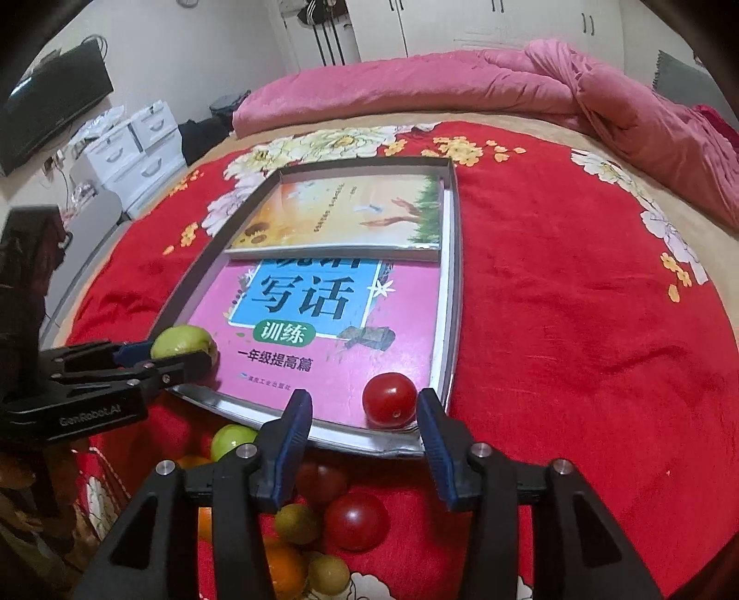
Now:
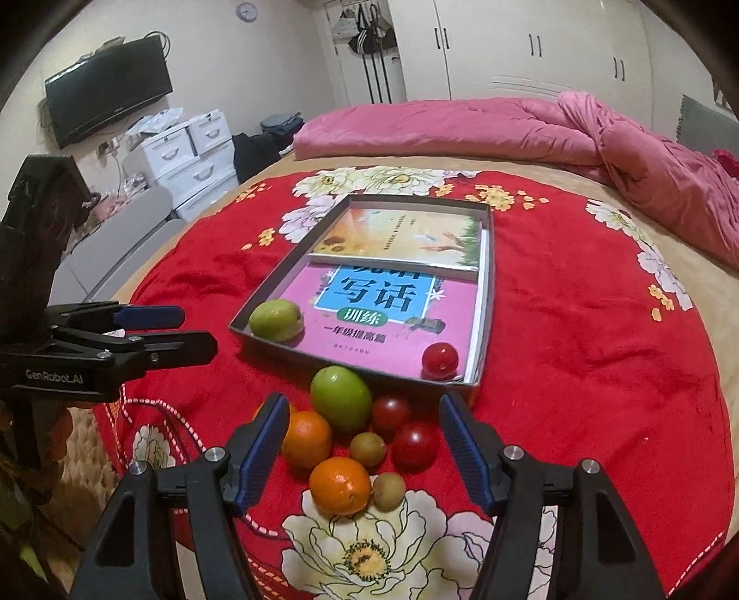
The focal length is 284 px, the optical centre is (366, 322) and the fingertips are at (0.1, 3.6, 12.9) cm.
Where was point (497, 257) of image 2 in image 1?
[464, 226]
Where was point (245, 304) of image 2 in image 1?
[153, 327]
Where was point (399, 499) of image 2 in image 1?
[342, 585]
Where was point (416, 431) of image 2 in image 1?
[355, 507]
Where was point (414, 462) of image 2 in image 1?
[355, 547]
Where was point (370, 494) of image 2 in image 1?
[305, 582]
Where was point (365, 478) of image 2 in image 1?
[294, 565]
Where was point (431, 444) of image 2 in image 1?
[377, 521]
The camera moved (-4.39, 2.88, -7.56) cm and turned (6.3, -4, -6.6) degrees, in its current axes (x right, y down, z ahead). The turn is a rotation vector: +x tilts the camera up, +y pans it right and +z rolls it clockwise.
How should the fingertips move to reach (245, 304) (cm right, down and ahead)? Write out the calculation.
Same point in image 1: (153, 327)
Lens distortion: too large to triangulate
Depth ~ 27.0 cm
Right of the camera ~ -12.3 cm
Down from the camera ~ -1.8 cm
Offset = (right, down, depth) - fingertips = (-12.3, -1.8, 27.0) - (0.1, 3.6, 12.9) = (-12.4, -5.4, 14.1) cm
Would the fingertips close on that exact spot? no
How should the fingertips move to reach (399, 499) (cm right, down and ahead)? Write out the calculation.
Same point in image 1: (342, 585)
Lens distortion: too large to triangulate
Depth ~ 15.8 cm
Right of the camera ~ 2.2 cm
Down from the camera ~ 11.5 cm
Offset = (right, down, depth) - fingertips = (2.2, 11.5, 15.8) - (0.1, 3.6, 12.9) = (2.1, 7.9, 2.9) cm
Would the fingertips close on that exact spot? no
